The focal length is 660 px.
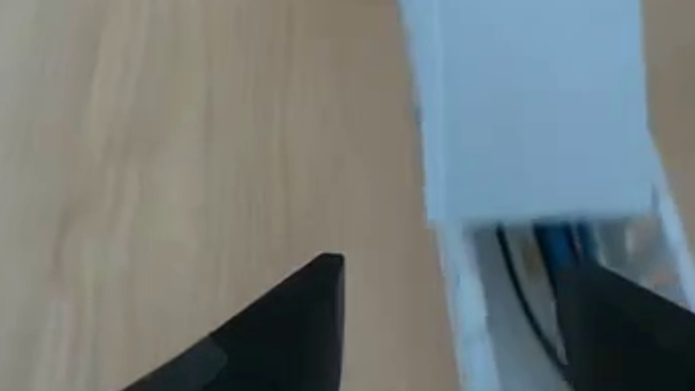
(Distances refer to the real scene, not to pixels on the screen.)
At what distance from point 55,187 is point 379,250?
104 mm

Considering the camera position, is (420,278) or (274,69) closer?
(420,278)

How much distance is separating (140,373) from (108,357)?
0.011 metres

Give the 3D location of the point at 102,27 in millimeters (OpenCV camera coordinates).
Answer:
(-87, -60, 238)

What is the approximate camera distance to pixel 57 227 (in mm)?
205

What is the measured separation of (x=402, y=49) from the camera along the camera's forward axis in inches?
8.75

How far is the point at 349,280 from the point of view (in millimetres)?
189

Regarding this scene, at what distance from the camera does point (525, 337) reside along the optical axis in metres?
0.177

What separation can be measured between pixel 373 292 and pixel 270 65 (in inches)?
3.45

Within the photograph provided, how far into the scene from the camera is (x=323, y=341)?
8.5 cm

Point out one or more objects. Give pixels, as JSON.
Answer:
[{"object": "channel", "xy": [548, 254]}]

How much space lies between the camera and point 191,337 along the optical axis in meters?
0.186

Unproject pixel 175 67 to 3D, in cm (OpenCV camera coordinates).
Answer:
(-5.8, -4.4, 22.7)

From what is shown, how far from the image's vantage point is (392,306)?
18.4 centimetres

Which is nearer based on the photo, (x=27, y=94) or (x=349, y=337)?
(x=349, y=337)

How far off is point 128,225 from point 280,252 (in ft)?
0.156

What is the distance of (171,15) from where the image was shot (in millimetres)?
238
